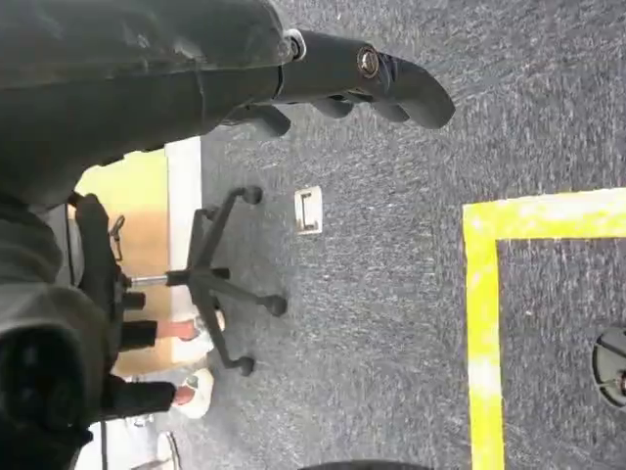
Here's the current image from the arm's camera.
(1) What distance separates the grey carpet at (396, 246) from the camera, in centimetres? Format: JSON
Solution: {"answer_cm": 84.9}
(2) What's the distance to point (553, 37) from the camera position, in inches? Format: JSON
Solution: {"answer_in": 23.4}
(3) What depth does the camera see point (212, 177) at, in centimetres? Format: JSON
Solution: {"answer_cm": 155.0}
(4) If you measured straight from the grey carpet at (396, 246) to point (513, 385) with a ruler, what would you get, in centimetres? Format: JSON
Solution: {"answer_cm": 33.3}
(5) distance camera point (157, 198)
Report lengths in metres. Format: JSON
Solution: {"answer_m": 1.726}
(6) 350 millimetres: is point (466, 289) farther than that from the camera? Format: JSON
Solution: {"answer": true}
